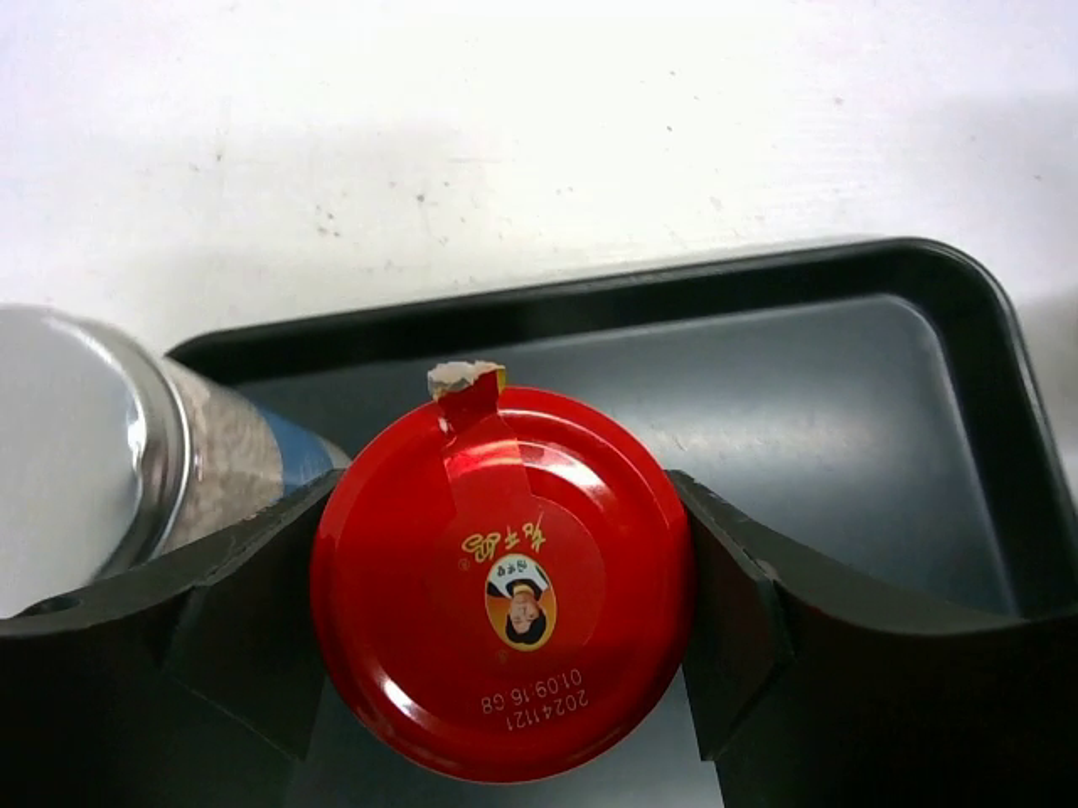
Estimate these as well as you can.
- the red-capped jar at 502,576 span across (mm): 64
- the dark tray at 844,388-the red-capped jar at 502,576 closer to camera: red-capped jar
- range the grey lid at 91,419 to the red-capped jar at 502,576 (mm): 76
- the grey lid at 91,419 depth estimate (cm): 11
